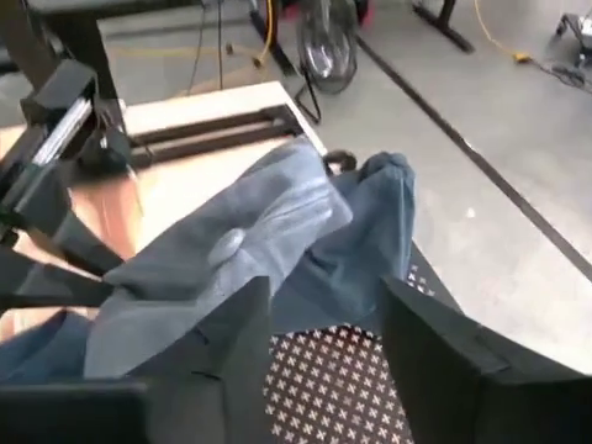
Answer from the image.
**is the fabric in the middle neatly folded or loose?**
loose and rumpled

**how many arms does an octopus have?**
eight

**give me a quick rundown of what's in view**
Blue-grey fabric is draped over a work surface with a pale wood-look top and a dark patterned section, with black gripper parts at the left and bottom. Behind it is a grey floor with a dark strip, a fan and some yellow cables.

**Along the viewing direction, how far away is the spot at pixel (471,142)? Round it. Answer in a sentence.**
The camera is 89 inches from the spot at pixel (471,142).

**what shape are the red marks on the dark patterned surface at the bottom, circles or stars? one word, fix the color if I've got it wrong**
White

